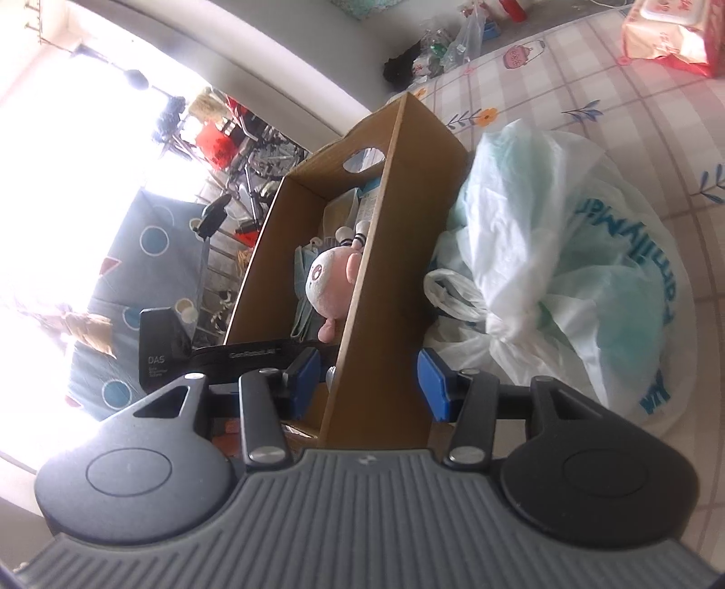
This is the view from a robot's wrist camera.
Depth-wise, how much farther is the surface at x=311, y=96 than the surface at x=519, y=364? 59 in.
Which has the larger distance to the camera, the surface at x=179, y=161 or the white plastic bag @ x=567, y=227? The surface at x=179, y=161.
Give the depth of the surface at x=532, y=364 relative to the camera. 7 in.
Camera-to-surface at x=413, y=312 range? 12 in.
what depth is the surface at x=245, y=176 at 84 in.
So how far away from us is the surface at x=122, y=155 in this picture? 85 in.
